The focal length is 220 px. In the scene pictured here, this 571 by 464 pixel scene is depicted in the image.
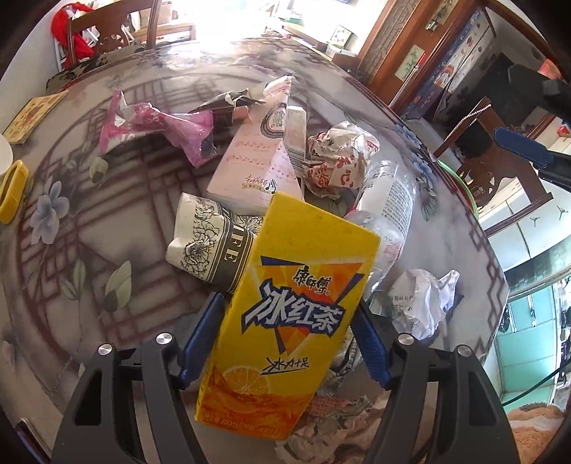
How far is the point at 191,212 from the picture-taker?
12.2 centimetres

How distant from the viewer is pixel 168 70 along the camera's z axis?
0.849 ft

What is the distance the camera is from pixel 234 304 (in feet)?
0.28

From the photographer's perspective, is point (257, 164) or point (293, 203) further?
point (257, 164)

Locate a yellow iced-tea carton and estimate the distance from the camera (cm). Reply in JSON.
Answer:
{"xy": [286, 318], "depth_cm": 8.9}

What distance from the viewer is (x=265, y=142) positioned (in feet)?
0.55

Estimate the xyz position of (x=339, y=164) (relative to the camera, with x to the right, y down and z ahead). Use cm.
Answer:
(4.6, -6.5, 17.5)

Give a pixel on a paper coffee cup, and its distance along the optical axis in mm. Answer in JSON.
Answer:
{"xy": [211, 243], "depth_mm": 124}

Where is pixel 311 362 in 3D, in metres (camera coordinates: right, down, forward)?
(0.012, 0.057, 0.091)

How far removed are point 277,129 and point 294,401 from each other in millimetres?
191

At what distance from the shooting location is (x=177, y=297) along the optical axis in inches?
5.56

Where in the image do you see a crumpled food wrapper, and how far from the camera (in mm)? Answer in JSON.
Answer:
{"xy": [339, 161], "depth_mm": 175}

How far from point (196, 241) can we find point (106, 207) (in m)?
0.12

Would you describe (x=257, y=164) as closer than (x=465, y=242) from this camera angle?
Yes

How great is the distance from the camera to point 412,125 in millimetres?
2121

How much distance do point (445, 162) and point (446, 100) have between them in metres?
1.16

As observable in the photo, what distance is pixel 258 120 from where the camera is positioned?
174mm

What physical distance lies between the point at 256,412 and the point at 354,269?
8.8 centimetres

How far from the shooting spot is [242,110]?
0.17m

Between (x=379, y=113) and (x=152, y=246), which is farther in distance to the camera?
(x=379, y=113)
